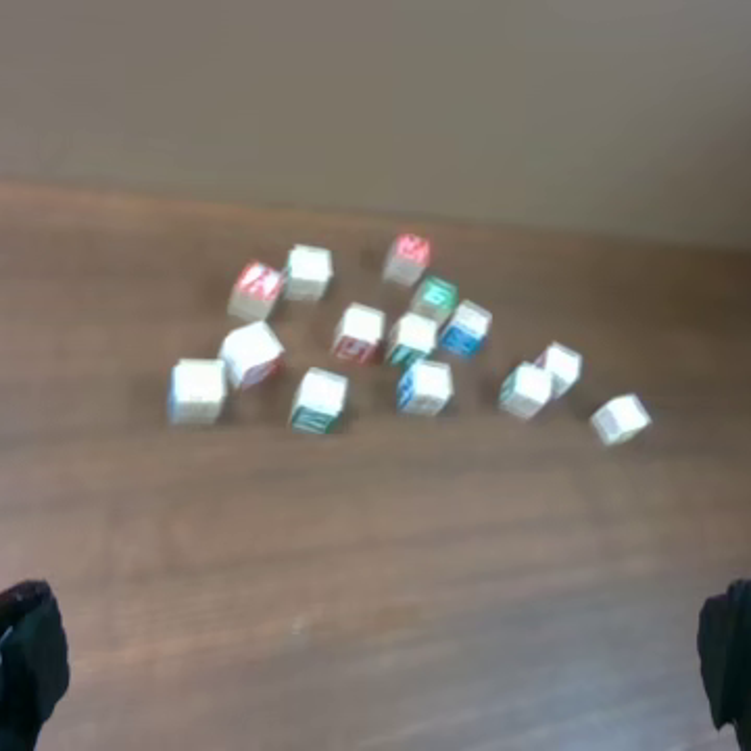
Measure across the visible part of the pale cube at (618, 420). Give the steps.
True size ≈ 4.5 cm
Endpoints: (597, 433), (641, 406)
Apparent size = sqrt((641 - 597)^2 + (433 - 406)^2) = 52 px
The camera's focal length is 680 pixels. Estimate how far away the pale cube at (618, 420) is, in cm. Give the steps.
Distance from the camera = focal length * true size / apparent size = 680 * 4.5 / 52 = 58.8 cm
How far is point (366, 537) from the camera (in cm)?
46.5
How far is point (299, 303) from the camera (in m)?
0.56
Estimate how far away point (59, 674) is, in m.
0.10
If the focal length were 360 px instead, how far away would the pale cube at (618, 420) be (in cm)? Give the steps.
Distance from the camera = focal length * true size / apparent size = 360 * 4.5 / 52 = 31.2 cm
